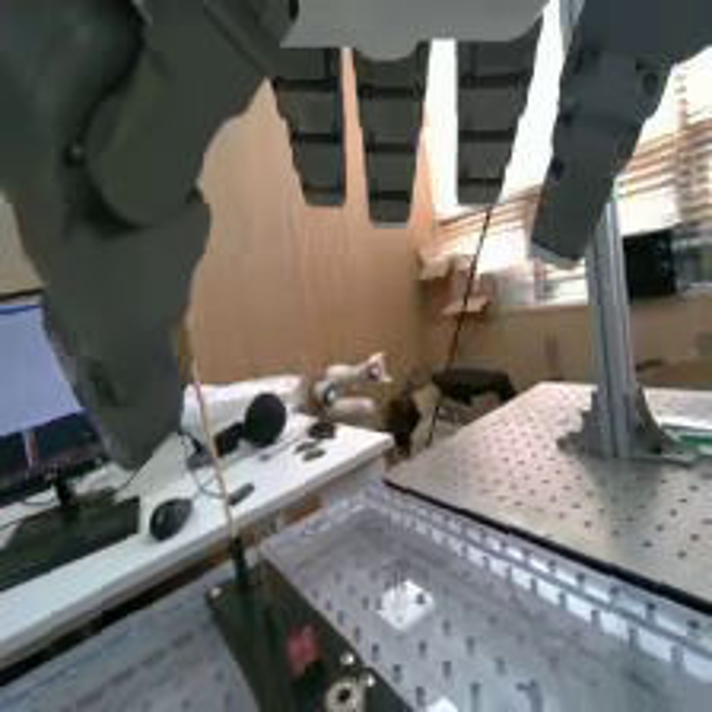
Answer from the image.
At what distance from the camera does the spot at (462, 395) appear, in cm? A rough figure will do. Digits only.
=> 260
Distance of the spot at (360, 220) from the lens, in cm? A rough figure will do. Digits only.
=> 322
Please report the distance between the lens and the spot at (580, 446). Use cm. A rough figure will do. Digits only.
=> 52
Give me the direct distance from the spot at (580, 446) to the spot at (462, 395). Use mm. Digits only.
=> 2111
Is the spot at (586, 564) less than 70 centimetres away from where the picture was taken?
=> yes
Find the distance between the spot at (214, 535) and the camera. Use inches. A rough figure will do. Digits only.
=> 29
